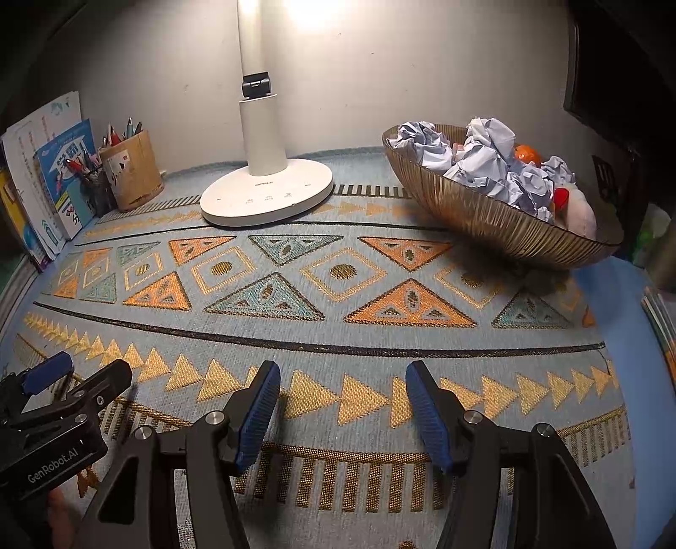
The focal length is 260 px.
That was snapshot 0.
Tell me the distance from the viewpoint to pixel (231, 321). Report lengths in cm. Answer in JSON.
{"answer_cm": 16.2}
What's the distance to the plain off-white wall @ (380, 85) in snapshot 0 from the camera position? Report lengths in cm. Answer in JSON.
{"answer_cm": 25.0}
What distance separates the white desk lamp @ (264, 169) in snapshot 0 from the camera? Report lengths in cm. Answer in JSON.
{"answer_cm": 27.6}
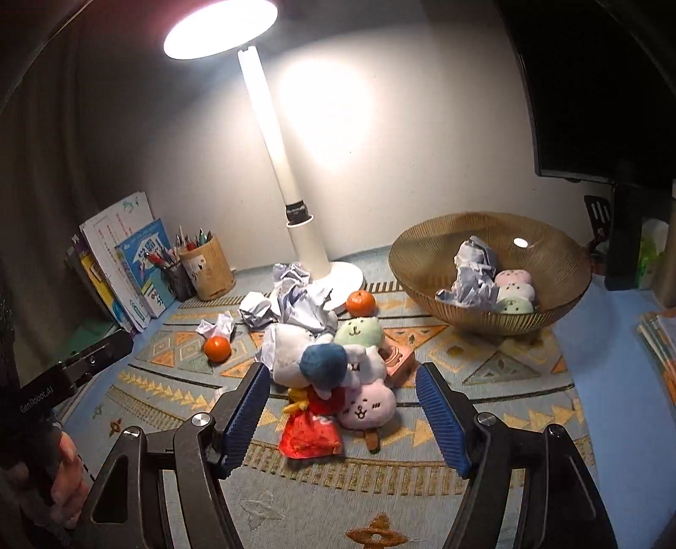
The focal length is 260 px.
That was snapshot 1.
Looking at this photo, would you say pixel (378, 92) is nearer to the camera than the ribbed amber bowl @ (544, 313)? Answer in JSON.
{"answer": false}
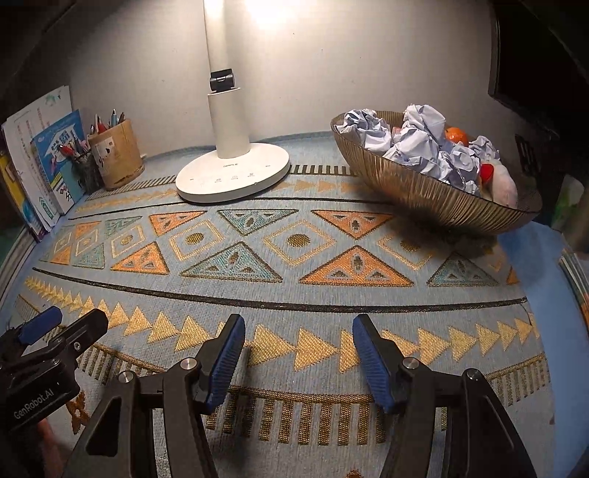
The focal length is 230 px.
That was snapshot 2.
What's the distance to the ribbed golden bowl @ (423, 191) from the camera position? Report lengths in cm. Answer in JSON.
{"answer_cm": 13.8}
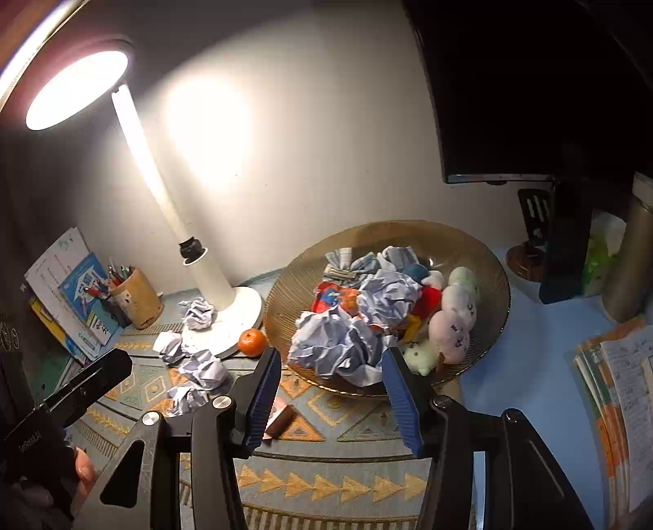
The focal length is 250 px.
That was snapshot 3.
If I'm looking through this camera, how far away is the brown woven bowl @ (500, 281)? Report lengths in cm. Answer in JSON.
{"answer_cm": 21.4}
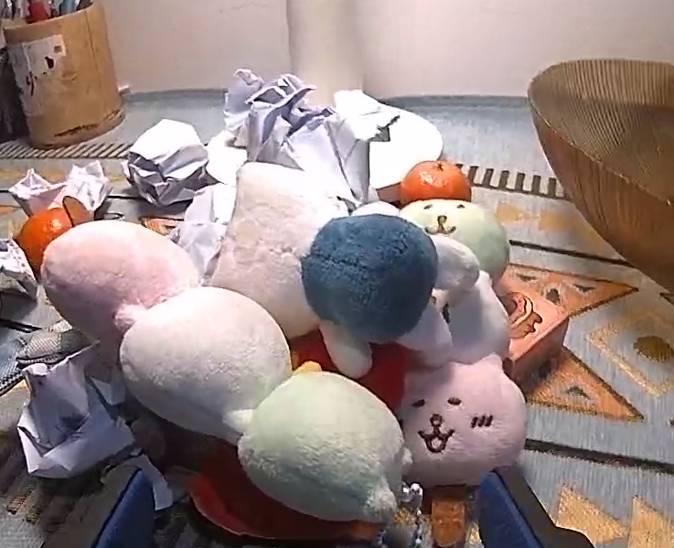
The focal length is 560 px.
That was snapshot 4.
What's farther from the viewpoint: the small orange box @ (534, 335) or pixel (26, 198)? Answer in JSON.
{"answer": "pixel (26, 198)"}
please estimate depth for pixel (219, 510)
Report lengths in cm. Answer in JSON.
{"answer_cm": 15.0}
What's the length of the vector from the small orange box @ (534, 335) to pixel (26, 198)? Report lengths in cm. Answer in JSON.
{"answer_cm": 28.3}
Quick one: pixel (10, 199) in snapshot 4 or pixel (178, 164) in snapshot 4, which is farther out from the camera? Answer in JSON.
{"answer": "pixel (10, 199) in snapshot 4"}
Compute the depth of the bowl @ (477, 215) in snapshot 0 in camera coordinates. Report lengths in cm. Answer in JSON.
{"answer_cm": 14.2}
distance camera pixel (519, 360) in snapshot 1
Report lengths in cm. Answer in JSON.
{"answer_cm": 22.0}
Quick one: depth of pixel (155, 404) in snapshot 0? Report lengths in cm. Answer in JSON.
{"answer_cm": 11.9}
